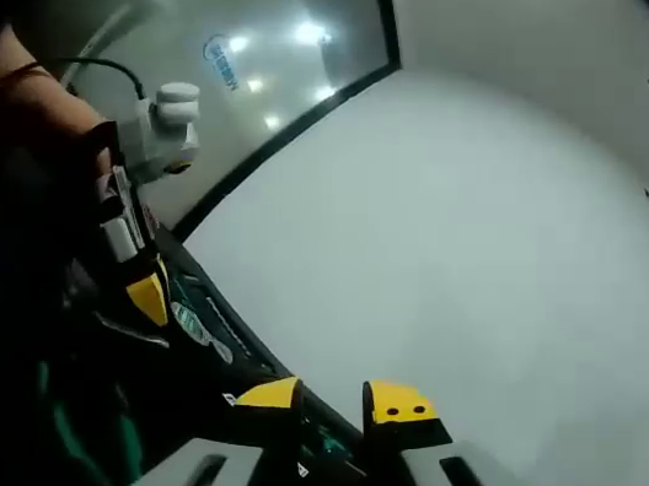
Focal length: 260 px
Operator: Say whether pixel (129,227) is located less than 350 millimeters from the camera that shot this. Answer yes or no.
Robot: yes
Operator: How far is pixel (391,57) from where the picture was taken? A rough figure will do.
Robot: Pixel (391,57) sits about 1266 millimeters away.
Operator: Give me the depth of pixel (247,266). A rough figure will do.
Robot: The camera is 795 millimeters from pixel (247,266).
